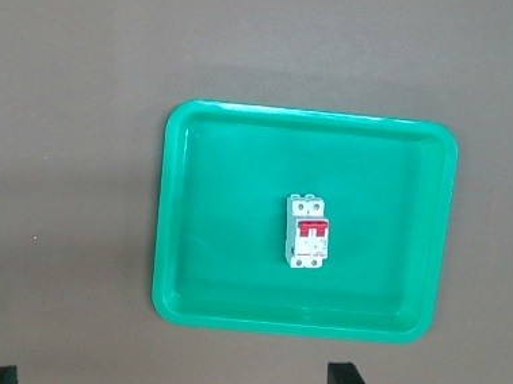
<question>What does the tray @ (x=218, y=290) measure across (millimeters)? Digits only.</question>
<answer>335</answer>
